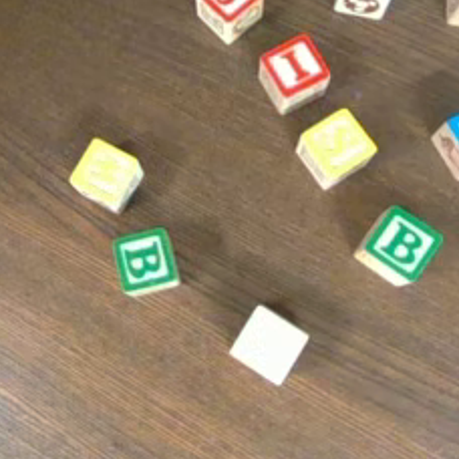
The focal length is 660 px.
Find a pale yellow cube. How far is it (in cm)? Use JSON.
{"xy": [335, 143], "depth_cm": 35.8}
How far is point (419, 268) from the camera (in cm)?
33.3
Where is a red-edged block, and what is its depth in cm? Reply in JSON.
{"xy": [290, 67], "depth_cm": 37.3}
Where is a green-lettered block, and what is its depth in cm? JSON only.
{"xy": [143, 250], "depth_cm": 35.7}
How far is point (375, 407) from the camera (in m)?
0.348
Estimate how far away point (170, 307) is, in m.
0.377
